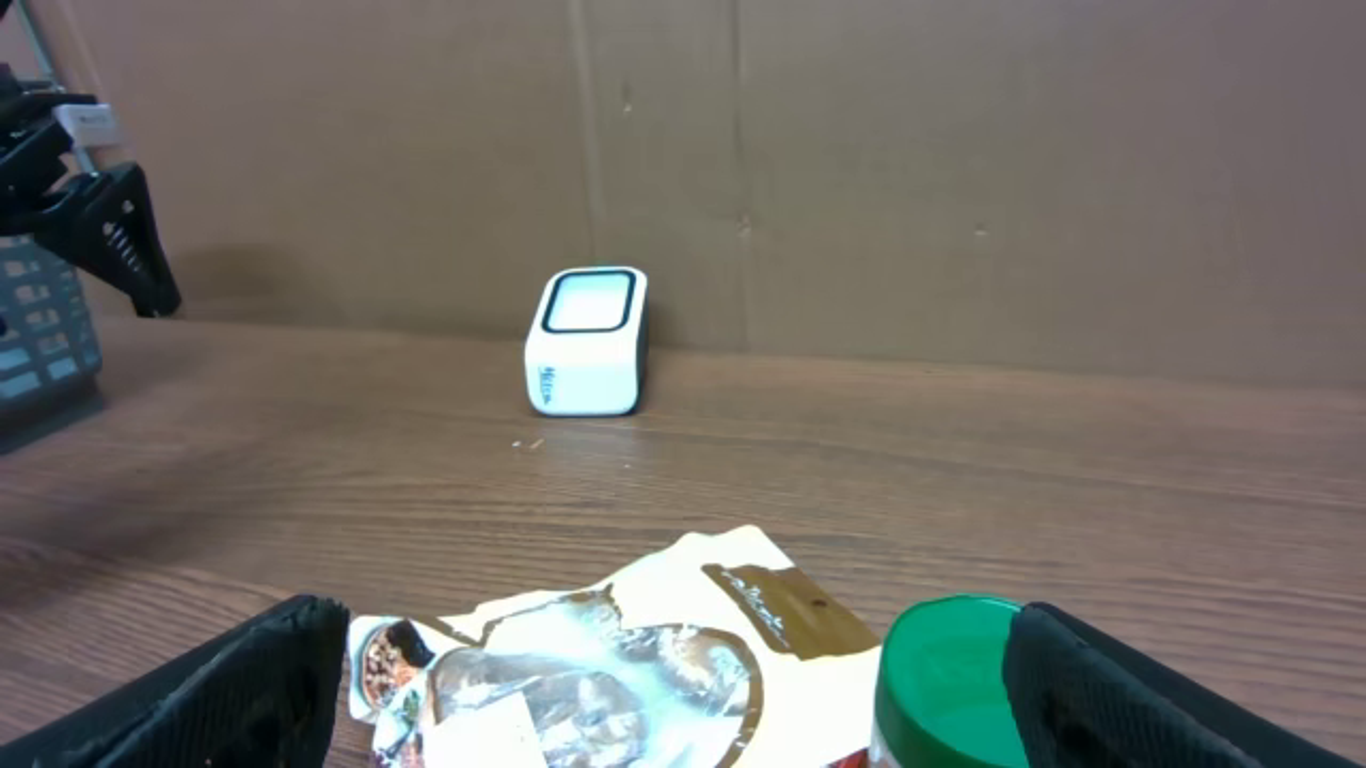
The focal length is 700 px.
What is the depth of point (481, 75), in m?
0.641
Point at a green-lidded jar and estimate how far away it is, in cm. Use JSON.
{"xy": [942, 707], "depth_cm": 19.8}
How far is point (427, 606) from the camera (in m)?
0.372
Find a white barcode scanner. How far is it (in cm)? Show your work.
Location: (590, 327)
Opposite edges: (528, 341), (647, 341)
Size in the image = 647 − 528 = 119 px
Physical size ≈ 9.5 cm
Depth = focal length × physical size / size in the image = 700 × 9.5 / 119 = 55.9 cm
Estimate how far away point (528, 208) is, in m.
0.682
